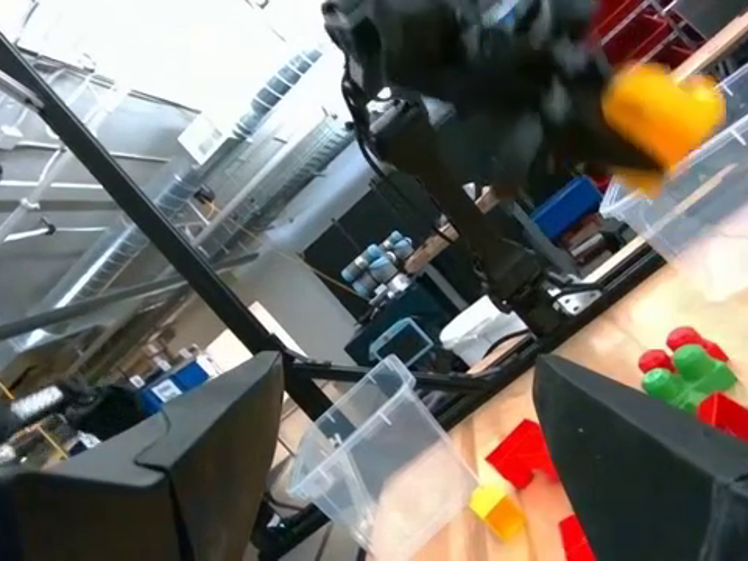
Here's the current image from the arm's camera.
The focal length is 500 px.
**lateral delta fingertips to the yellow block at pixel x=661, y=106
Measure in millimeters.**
right: 181mm

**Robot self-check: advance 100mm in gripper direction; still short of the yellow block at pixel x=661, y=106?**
yes

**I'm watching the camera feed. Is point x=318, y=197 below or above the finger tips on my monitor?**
above

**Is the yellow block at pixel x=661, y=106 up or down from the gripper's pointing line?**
up

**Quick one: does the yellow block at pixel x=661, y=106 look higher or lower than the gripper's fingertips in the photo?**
higher

